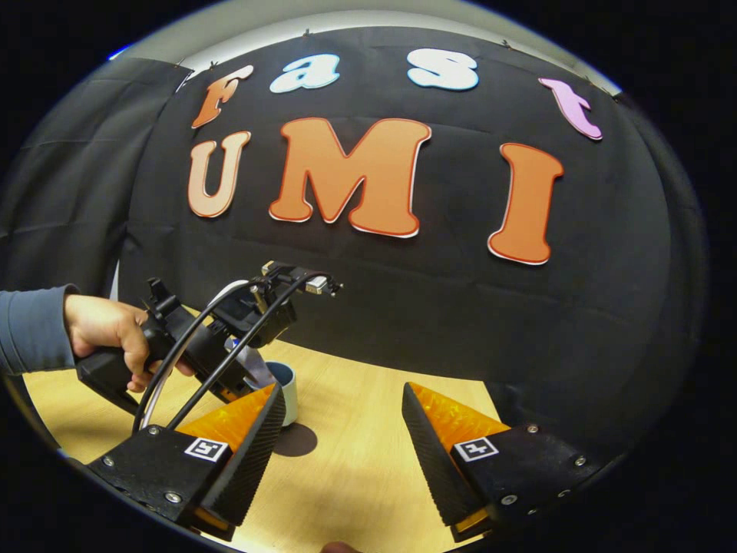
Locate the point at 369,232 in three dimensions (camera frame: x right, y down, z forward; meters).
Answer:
(0.004, -0.109, 0.526)

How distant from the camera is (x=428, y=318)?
21.68 inches

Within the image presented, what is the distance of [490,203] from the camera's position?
44.9 cm

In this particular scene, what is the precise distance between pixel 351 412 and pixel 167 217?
2.951 feet

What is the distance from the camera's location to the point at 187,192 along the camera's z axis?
2.021ft

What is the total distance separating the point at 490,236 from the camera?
0.467 meters

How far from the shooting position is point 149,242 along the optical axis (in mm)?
615

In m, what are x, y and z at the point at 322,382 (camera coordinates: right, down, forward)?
(-0.105, 0.285, 0.522)

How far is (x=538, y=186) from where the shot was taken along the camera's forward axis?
0.405 metres

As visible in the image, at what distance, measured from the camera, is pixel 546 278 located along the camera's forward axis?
453mm

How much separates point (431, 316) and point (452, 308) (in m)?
0.055

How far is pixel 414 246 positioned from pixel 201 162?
725mm

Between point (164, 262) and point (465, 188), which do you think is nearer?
point (465, 188)

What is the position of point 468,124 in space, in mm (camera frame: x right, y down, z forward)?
(232, -379, 408)

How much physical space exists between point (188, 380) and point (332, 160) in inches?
25.88

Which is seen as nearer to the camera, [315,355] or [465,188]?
[465,188]

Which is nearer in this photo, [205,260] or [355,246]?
[355,246]

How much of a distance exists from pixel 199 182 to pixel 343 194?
511 millimetres

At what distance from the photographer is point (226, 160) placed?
21.89 inches

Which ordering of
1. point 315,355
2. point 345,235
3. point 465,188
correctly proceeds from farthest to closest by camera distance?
point 315,355, point 345,235, point 465,188

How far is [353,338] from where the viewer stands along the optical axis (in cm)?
61.0

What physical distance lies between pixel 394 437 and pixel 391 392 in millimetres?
147

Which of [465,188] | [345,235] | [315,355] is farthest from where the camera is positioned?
[315,355]
